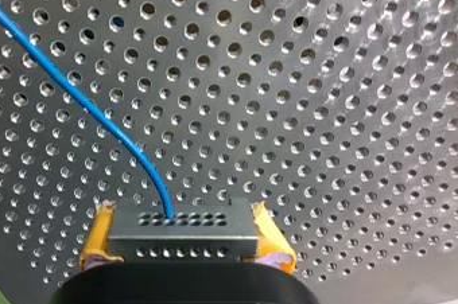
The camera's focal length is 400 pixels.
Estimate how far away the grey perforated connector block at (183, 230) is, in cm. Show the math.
Real size: about 3.9 cm
Edges: (111, 230), (255, 230)
Size in pixels = 255 - 111 = 144 px
Distance = focal length * real size / size in pixels = 400 * 3.9 / 144 = 10.8 cm
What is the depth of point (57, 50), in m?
0.26
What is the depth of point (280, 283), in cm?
8.4
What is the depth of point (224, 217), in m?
0.12
